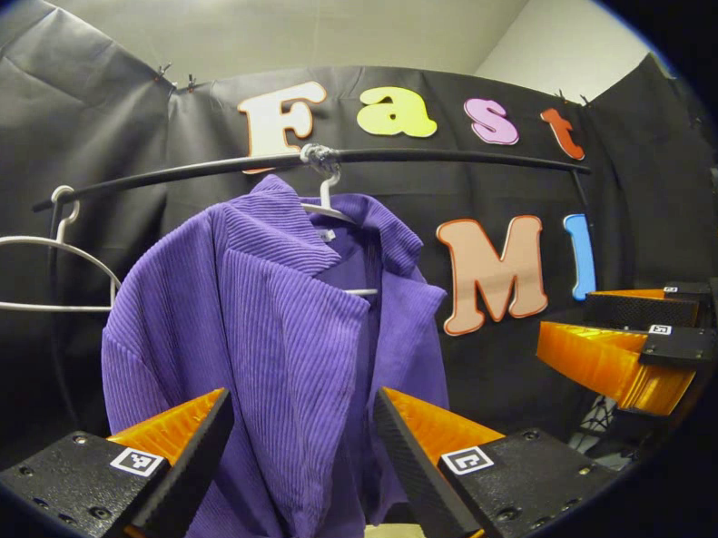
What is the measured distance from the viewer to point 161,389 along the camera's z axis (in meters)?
0.133

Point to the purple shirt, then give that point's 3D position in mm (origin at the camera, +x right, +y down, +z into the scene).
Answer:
[279, 354], at (-47, 60, 165)

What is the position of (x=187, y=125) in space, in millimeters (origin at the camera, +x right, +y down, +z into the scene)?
(-503, -505, 670)

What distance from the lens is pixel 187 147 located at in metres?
0.653

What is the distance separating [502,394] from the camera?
611mm

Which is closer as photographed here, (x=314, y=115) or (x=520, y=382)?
(x=520, y=382)

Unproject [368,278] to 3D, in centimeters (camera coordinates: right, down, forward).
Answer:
(1.0, 1.1, 32.3)

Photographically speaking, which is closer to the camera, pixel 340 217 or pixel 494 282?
pixel 340 217

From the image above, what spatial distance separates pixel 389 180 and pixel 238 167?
0.444 metres

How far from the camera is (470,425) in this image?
0.328 feet

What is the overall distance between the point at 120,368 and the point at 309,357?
0.361 ft

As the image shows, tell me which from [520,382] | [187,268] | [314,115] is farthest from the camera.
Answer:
[314,115]

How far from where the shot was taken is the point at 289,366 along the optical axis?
0.487 ft

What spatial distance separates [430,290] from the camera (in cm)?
24.9

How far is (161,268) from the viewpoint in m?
0.151

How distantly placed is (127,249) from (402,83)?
3.136 feet

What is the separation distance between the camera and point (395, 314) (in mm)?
265

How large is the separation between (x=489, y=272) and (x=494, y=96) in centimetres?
73.0
